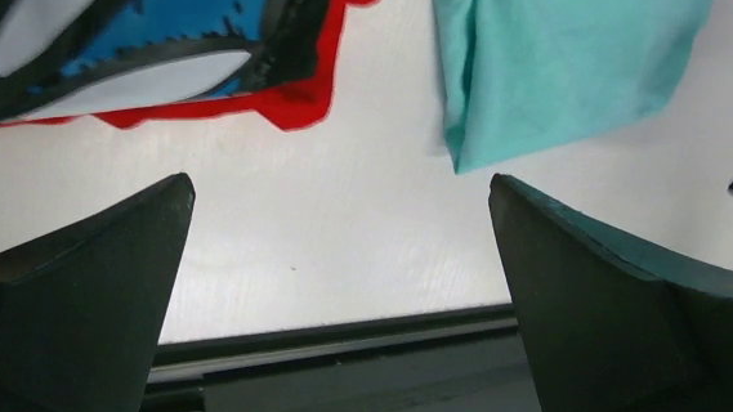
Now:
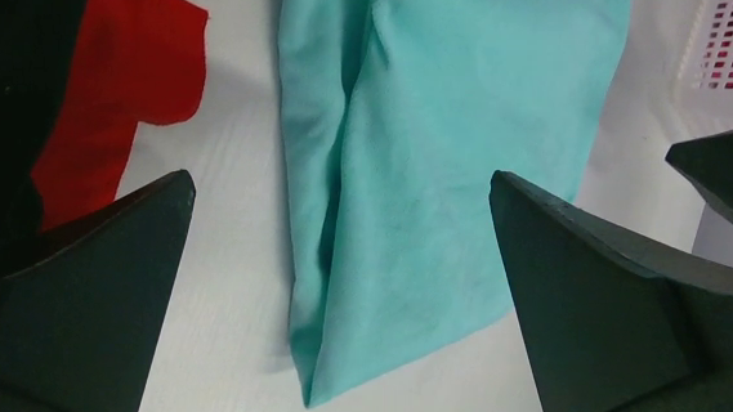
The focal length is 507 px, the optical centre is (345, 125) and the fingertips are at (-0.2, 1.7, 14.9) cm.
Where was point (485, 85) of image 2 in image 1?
out of view
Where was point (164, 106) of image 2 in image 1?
out of view
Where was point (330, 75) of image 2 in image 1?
out of view
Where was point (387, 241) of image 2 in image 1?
[509, 70]
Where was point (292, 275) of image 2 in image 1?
[444, 94]
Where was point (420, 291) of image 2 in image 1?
[535, 105]
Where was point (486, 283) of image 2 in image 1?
[593, 104]
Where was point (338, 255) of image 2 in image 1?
[474, 81]
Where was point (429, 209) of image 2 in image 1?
[543, 47]
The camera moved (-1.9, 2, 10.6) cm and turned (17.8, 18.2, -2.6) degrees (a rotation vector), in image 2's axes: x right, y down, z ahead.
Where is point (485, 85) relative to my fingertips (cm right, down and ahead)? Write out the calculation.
Match in image 1: out of view, so can't triangulate
Depth ≈ 22.7 cm
Right of the camera = (x − centre x) × depth ÷ focal length = (485 − 345) × 22.7 ÷ 507 = 6.3 cm
Down from the camera = (y − centre y) × depth ÷ focal length = (85 − 125) × 22.7 ÷ 507 = -1.8 cm
From the fingertips = (right, down, depth) − fingertips = (6.3, -1.8, 22.7) − (-0.2, 1.7, 14.9) = (6.5, -3.5, 7.8) cm
Between the fingers? no
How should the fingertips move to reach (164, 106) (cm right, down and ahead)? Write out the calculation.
Match in image 1: out of view, so can't triangulate
Depth ≈ 14.2 cm
Right of the camera = (x − centre x) × depth ÷ focal length = (164 − 345) × 14.2 ÷ 507 = -5.1 cm
Down from the camera = (y − centre y) × depth ÷ focal length = (106 − 125) × 14.2 ÷ 507 = -0.5 cm
From the fingertips = (right, down, depth) − fingertips = (-5.1, -0.5, 14.2) − (-0.2, 1.7, 14.9) = (-4.9, -2.2, -0.7) cm
Between the fingers? no
